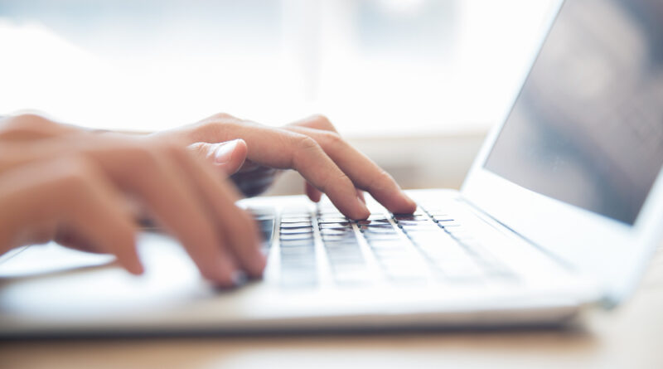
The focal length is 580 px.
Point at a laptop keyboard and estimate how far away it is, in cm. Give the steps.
Position in the image: (377, 247)
Edges: (263, 235), (514, 274)
Span in the image = sqrt((514 - 263)^2 + (274 - 235)^2) = 254 px
Physical span ≈ 11.0 cm
Distance = focal length * physical span / span in the image = 580 * 11.0 / 254 = 25.1 cm
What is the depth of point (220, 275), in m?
0.208
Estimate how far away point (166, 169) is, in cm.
21.4
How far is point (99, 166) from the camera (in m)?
0.213
